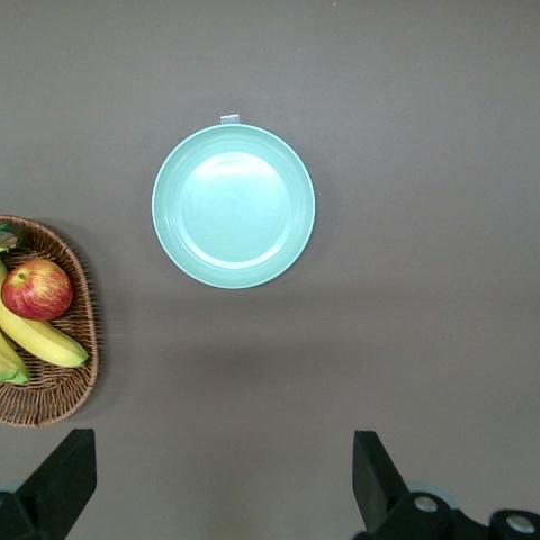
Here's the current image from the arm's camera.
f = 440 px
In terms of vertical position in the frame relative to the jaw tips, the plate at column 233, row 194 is further up.
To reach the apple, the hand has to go left.
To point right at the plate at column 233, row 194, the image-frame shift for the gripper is up.
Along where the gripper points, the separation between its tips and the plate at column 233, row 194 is 389mm.
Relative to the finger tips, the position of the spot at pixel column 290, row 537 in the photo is lower.
